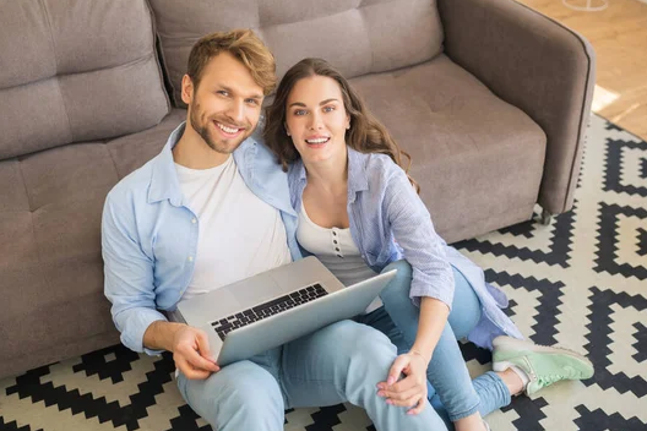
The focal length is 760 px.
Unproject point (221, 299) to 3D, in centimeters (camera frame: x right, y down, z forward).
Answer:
(-22, 18, 160)

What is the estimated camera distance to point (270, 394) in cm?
144

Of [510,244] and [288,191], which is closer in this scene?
[288,191]

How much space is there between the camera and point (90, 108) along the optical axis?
214 cm

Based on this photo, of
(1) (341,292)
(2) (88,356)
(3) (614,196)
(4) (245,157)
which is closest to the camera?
(1) (341,292)

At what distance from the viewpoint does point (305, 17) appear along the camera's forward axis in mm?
2349

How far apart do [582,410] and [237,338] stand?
3.09 ft

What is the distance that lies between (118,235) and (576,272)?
1350 mm

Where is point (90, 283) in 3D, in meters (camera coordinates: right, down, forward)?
(-0.56, 0.16, 1.81)

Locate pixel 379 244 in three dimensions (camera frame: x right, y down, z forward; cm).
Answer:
(13, 6, 170)

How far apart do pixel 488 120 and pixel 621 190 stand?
2.16ft

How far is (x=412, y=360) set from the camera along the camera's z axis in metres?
1.47

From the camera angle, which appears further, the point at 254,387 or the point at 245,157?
the point at 245,157

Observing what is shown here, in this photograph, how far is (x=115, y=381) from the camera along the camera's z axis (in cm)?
194

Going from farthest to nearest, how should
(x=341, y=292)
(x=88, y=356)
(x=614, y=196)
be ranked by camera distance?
(x=614, y=196) > (x=88, y=356) > (x=341, y=292)

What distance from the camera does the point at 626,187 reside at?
2584 millimetres

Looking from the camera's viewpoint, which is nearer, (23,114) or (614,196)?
(23,114)

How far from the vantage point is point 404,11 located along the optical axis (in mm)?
2488

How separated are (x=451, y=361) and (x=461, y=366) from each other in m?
0.04

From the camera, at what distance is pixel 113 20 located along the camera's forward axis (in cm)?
210

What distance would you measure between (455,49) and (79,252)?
57.4 inches

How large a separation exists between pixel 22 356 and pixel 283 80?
3.11 feet

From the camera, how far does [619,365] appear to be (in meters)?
1.93
